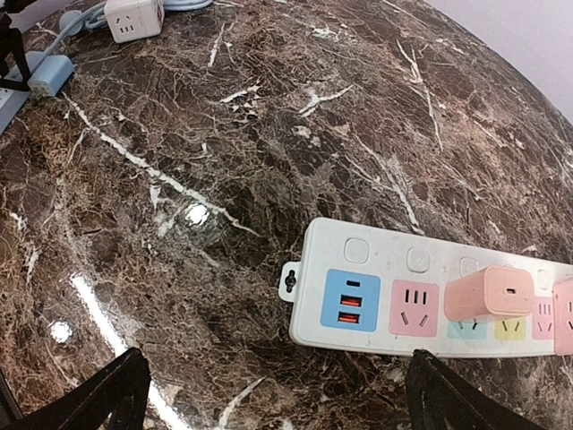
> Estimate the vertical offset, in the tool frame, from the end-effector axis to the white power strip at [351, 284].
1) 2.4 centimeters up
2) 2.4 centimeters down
2) 2.4 centimeters down
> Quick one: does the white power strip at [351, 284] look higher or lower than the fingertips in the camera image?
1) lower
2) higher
2) higher
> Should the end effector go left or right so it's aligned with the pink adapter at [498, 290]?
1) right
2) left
1) right
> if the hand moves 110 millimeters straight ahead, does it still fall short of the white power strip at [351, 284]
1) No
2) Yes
1) No
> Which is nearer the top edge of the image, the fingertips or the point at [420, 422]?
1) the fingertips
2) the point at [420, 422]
1) the fingertips
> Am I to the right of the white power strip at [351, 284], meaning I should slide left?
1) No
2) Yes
1) No
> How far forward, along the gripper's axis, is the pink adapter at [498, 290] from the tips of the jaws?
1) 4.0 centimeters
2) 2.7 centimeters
1) 4.0 centimeters
